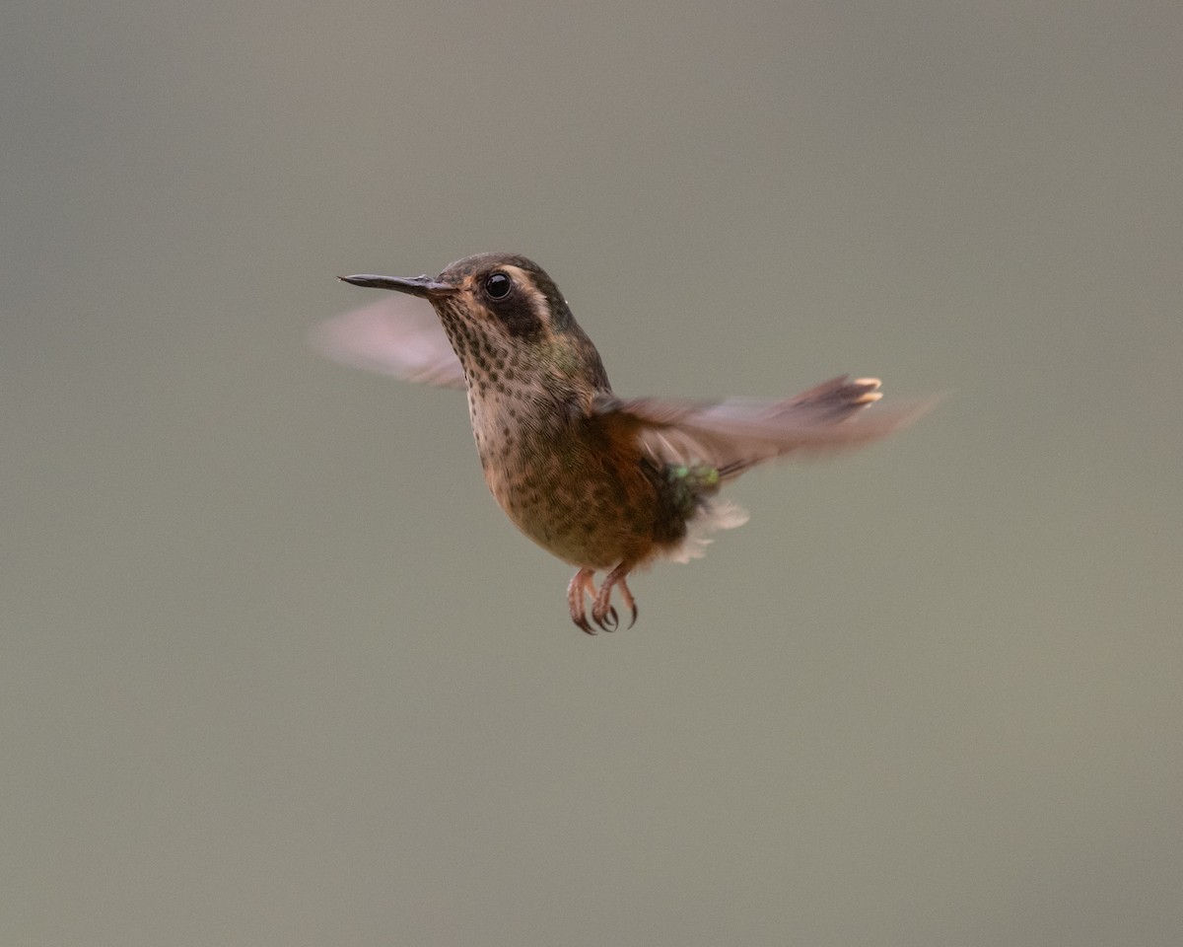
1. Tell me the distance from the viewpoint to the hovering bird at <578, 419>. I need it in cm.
24.6
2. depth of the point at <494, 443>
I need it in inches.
9.7
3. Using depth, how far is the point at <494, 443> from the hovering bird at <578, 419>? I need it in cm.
1.0
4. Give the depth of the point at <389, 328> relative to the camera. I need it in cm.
26.8
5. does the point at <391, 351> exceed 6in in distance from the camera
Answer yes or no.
Yes
